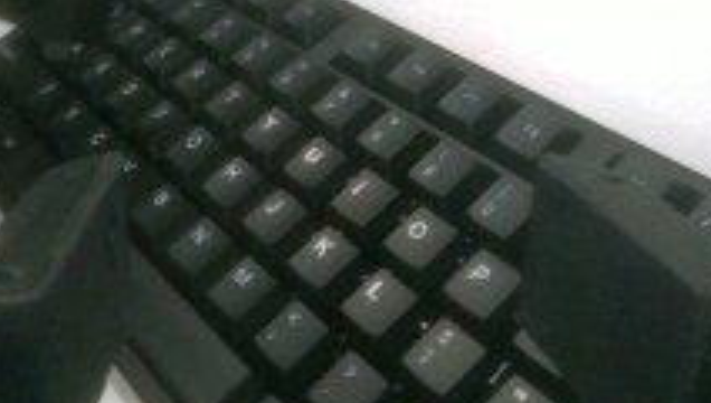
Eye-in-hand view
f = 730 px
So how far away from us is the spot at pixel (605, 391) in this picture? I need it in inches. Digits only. 3.4
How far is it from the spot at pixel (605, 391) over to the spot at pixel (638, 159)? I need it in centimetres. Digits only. 10.5
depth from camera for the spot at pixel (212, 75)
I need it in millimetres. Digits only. 225
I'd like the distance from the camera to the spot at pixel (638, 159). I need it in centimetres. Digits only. 17.9
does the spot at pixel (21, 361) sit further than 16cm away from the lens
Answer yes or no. No.
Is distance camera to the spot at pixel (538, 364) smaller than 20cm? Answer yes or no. Yes.
